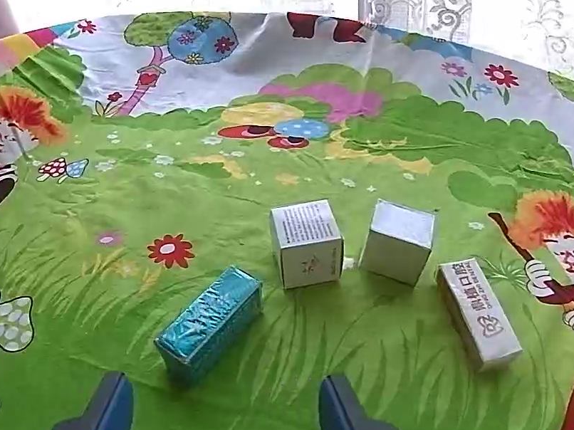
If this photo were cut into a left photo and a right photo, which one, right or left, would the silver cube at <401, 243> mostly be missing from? left
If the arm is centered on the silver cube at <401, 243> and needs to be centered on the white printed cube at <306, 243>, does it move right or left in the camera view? left
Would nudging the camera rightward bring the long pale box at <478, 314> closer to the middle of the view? yes
